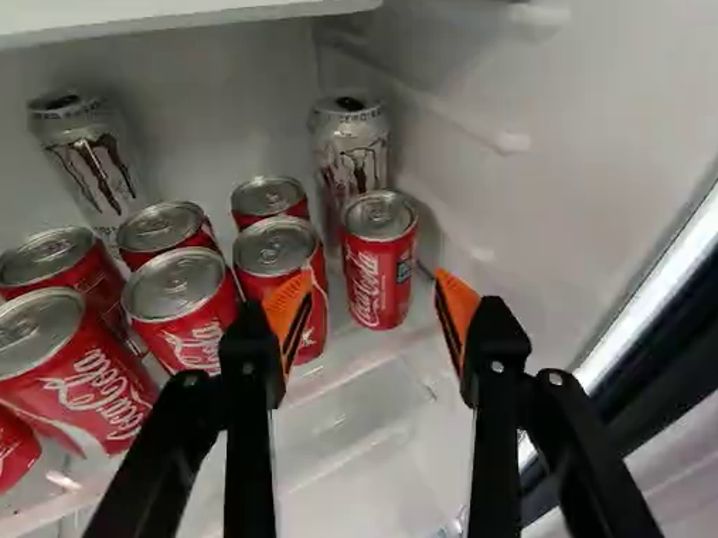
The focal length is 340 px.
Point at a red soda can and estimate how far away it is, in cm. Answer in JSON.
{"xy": [380, 217], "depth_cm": 23.1}
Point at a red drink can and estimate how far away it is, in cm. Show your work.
Pixel: (261, 198)
Opposite edges: (232, 205), (305, 194)
Span in the image = √((305 - 232)² + (205 - 194)²) = 74 px
Physical span ≈ 5.2 cm
Distance from the camera = focal length × physical span / span in the image = 340 × 5.2 / 74 = 23.9 cm
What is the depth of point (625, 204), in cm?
14.7
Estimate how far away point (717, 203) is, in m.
0.134
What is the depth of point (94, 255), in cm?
21.1
